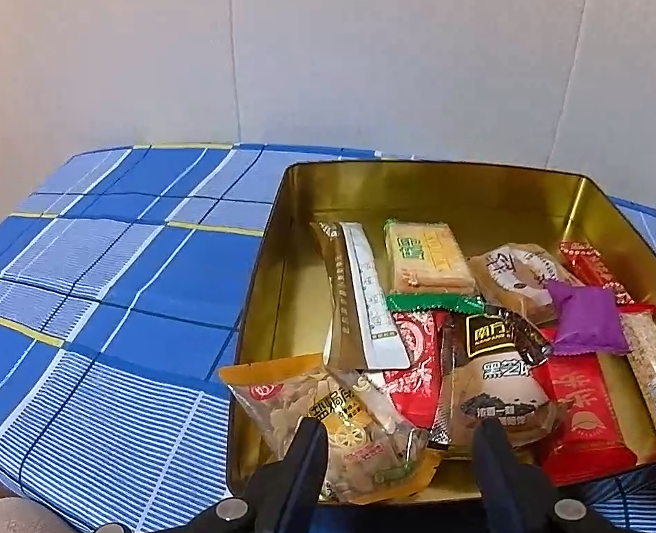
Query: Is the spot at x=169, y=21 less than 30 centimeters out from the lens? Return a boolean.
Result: False
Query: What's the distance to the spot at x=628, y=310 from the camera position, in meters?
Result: It's about 0.234 meters away.
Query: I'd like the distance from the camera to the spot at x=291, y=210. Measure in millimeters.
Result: About 352 millimeters from the camera.
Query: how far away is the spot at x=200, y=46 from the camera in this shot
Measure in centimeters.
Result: The depth is 46.1 centimeters.
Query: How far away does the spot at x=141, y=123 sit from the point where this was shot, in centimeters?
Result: That's 54.3 centimeters.
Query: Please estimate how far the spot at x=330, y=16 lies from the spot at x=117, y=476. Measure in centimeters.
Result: roughly 45.7 centimeters
